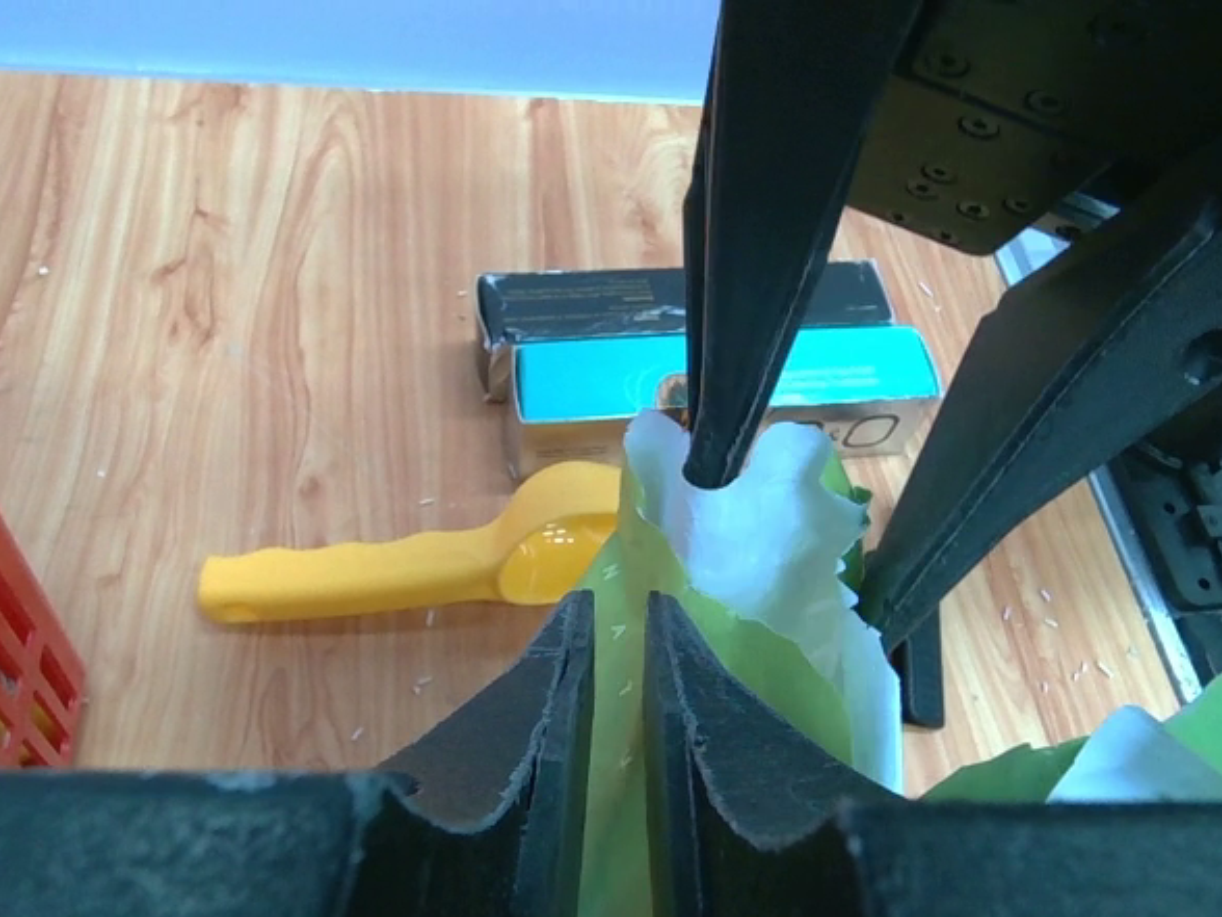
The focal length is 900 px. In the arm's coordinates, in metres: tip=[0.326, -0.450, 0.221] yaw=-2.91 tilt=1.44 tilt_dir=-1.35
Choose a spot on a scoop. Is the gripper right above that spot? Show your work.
Scoop: at (520, 560)
Going straight down, the gripper lands at: (566, 850)
Error right in the image ≈ -0.022 m
Error up in the image ≈ 0.096 m
Image right, in the arm's axes = (cos(yaw), sin(yaw)) = (cos(-2.91), sin(-2.91)) = (-0.973, -0.230)
Image up, in the arm's axes = (-sin(yaw), cos(yaw)) = (0.230, -0.973)
Move = error right * image right + error up * image up = -0.022 * (-0.973, -0.230) + 0.096 * (0.230, -0.973) = (0.043, -0.088) m
Target = tip + move = (0.326, -0.450) + (0.043, -0.088) = (0.369, -0.538) m
Distance to move = sqrt(0.043^2 + (-0.088)^2) = 0.098 m
Lined up (within 0.02 m)? 0.098 >= 0.02, so no
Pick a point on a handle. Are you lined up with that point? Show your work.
Handle: at (429, 570)
Going straight down, the gripper lands at: (566, 850)
Error right in the image ≈ -0.055 m
Error up in the image ≈ 0.092 m
Image right, in the arm's axes = (cos(yaw), sin(yaw)) = (cos(-2.91), sin(-2.91)) = (-0.973, -0.230)
Image up, in the arm's axes = (-sin(yaw), cos(yaw)) = (0.230, -0.973)
Move = error right * image right + error up * image up = -0.055 * (-0.973, -0.230) + 0.092 * (0.230, -0.973) = (0.075, -0.077) m
Target = tip + move = (0.326, -0.450) + (0.075, -0.077) = (0.401, -0.527) m
Distance to move = sqrt(0.075^2 + (-0.077)^2) = 0.107 m
Lined up (within 0.02 m)? 0.107 >= 0.02, so no
